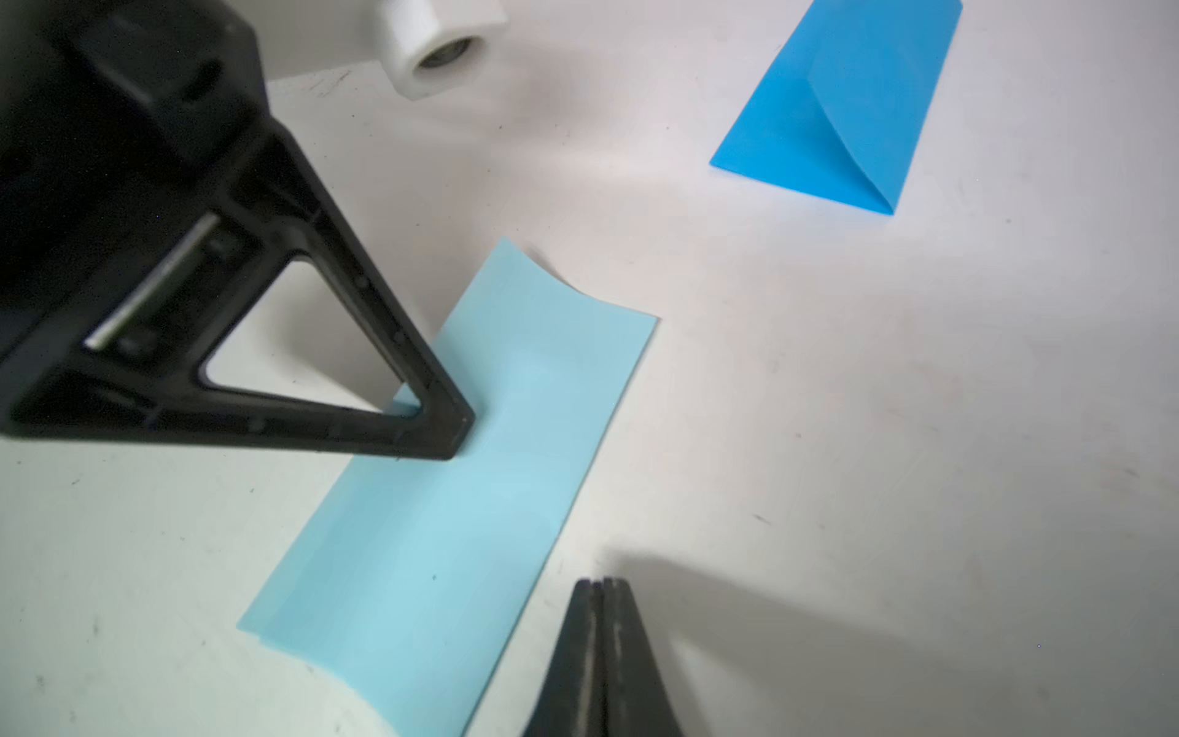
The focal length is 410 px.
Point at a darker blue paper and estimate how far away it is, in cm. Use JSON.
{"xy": [874, 96], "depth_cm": 13.5}
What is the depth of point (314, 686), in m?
0.10
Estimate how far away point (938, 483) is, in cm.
10.1
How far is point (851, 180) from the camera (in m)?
0.15
